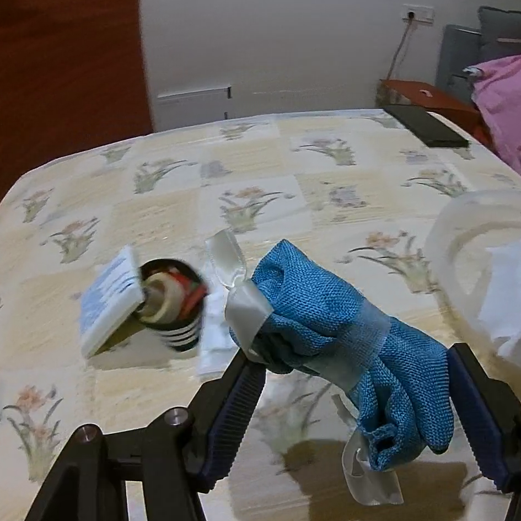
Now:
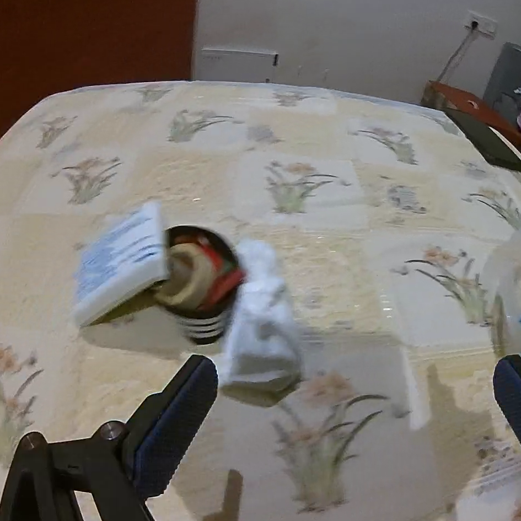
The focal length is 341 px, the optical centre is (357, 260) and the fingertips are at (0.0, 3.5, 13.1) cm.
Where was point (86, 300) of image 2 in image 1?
[87, 333]
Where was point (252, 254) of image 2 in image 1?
[212, 271]
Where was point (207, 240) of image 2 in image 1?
[176, 268]
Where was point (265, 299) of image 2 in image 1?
[224, 303]
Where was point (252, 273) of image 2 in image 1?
[213, 286]
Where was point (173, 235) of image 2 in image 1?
[148, 269]
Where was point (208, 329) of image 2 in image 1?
[185, 337]
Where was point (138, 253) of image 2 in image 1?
[120, 286]
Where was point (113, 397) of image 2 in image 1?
[120, 405]
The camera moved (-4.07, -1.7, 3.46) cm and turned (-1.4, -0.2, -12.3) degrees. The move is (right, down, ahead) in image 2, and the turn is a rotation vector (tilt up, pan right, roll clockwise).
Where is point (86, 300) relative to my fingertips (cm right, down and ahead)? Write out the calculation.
In image 1: (87, 333)
Lens distortion: too large to triangulate
Depth ≈ 14.5 cm
Right of the camera ≈ -15.2 cm
Down from the camera ≈ 2.3 cm
Offset = (right, down, depth) − fingertips = (-15.2, 2.3, 14.5) − (0.0, 3.5, 13.1) = (-15.2, -1.2, 1.4) cm
Would the fingertips close on that exact spot? no
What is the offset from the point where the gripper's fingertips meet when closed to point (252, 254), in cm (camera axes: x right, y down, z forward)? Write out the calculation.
In image 1: (212, 271)
Lens distortion: too large to triangulate
Depth ≈ 19.3 cm
Right of the camera ≈ -6.2 cm
Down from the camera ≈ -0.3 cm
Offset = (right, down, depth) − fingertips = (-6.2, -0.3, 19.3) − (0.0, 3.5, 13.1) = (-6.2, -3.8, 6.2) cm
Would the fingertips close on that exact spot? no
